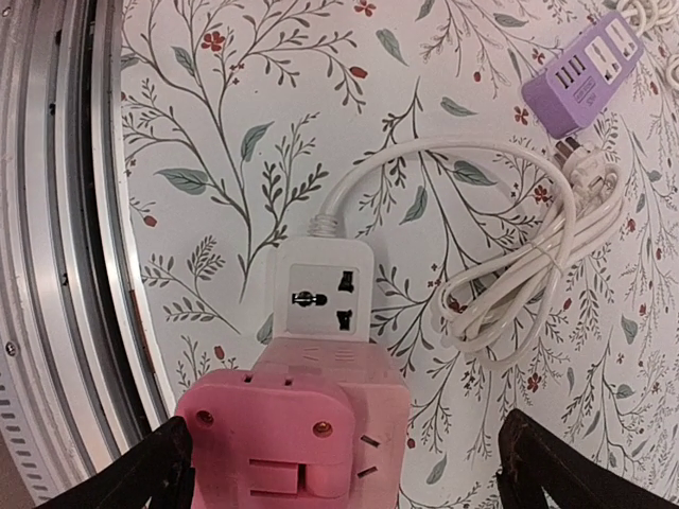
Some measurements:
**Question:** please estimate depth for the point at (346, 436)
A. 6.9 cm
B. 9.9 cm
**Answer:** B

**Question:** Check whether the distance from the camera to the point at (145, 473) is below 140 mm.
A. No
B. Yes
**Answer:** B

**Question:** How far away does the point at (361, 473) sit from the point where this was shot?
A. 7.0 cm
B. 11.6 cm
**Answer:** B

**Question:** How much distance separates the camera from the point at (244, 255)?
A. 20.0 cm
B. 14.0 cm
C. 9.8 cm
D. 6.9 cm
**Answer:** A

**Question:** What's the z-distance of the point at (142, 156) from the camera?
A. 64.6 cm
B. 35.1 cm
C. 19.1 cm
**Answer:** C

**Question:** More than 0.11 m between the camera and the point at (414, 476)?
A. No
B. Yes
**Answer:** B

